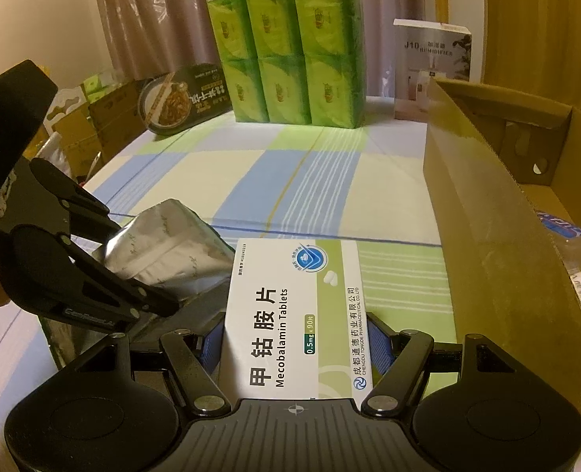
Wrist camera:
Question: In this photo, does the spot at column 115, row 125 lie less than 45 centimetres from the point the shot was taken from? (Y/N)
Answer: N.

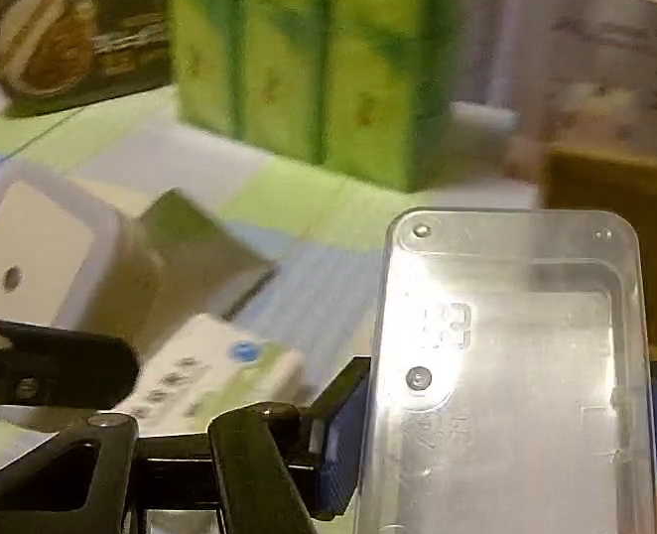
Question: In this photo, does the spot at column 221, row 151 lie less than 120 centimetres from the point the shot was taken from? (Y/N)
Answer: Y.

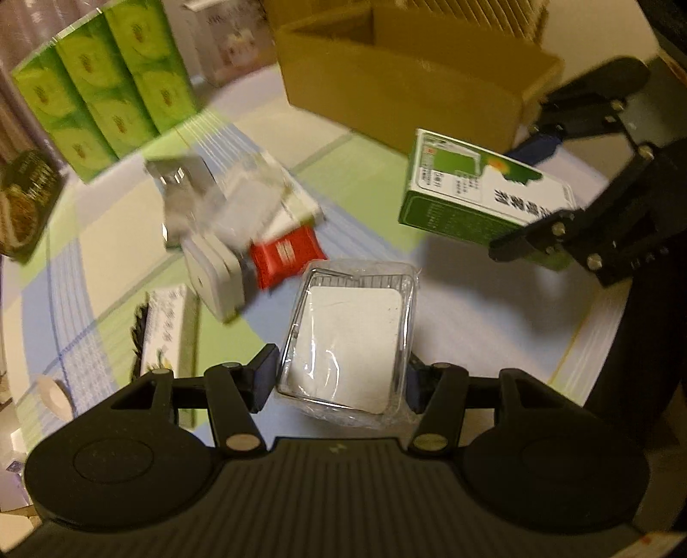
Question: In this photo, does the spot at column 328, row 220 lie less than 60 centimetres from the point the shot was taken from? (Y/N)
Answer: Y.

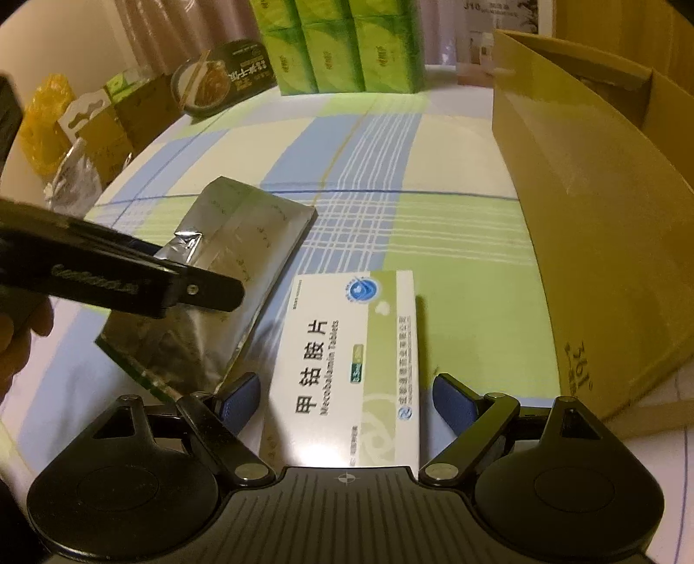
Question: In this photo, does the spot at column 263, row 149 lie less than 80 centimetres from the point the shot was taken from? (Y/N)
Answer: Y.

